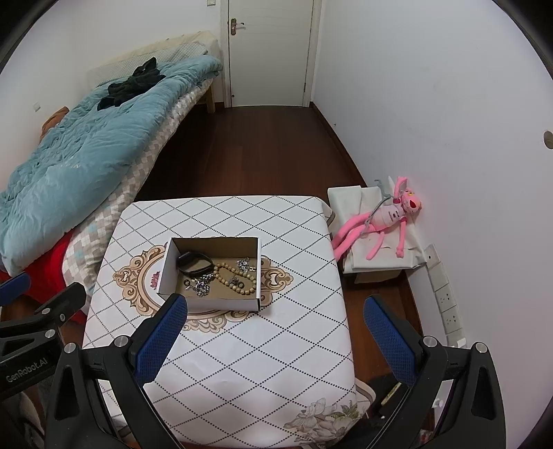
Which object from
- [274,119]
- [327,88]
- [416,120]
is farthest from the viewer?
[274,119]

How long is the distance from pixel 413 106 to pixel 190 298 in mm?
1006

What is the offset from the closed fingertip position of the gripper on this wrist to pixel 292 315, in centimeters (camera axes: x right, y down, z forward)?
(3.3, 11.5, 25.1)

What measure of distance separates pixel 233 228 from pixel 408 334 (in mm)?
453

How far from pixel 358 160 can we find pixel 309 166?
34.1cm

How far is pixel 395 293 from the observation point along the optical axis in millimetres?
859

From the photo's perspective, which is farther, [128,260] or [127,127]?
[127,127]

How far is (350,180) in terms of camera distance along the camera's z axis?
1.35 m

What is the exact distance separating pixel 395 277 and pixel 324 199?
23.50 inches

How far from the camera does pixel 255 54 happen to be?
5.023 feet

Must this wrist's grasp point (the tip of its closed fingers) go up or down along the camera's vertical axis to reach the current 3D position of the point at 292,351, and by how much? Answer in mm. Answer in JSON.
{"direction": "down", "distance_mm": 171}

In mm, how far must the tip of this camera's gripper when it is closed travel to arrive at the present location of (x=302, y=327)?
277

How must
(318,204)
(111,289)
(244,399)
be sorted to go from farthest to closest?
(318,204) → (111,289) → (244,399)

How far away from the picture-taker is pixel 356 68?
38.39 inches

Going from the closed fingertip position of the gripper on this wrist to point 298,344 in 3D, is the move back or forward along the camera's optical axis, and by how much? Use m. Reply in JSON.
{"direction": "forward", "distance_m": 0.217}

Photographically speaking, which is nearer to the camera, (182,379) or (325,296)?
(182,379)

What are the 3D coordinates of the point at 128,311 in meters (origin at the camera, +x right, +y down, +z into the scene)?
(-0.310, 0.163, 0.353)

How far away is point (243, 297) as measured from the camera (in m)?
0.40

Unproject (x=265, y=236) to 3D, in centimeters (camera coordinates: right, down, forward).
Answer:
(-2.0, 0.4, 48.5)

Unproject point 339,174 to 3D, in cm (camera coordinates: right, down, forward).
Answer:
(44.3, -41.7, 137.7)

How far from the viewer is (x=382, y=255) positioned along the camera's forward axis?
0.76 meters

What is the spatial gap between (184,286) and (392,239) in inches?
31.26

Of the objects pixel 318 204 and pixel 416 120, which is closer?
pixel 318 204

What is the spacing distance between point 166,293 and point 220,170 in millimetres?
1135

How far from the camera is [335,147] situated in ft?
5.20

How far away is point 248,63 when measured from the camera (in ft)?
5.27

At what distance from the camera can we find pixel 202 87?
126.9 cm
